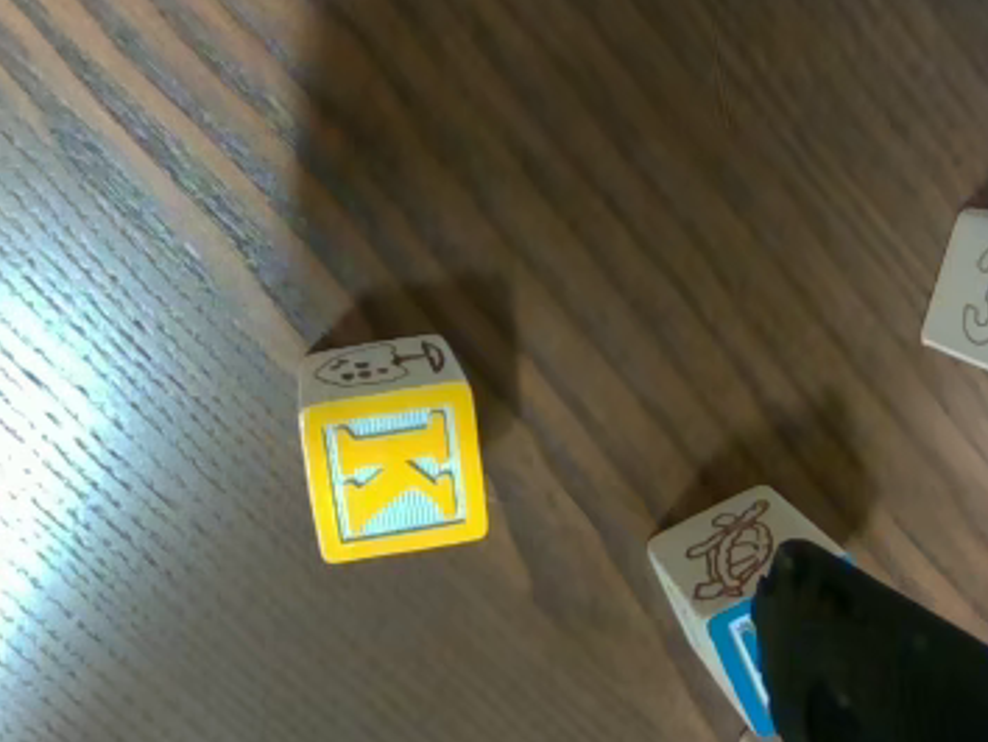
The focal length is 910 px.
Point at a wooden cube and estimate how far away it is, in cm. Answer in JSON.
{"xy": [389, 422], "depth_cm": 15.4}
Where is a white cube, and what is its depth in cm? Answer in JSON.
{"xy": [710, 553], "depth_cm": 18.3}
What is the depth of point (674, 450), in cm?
19.2
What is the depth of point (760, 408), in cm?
19.1
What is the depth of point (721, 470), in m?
0.19
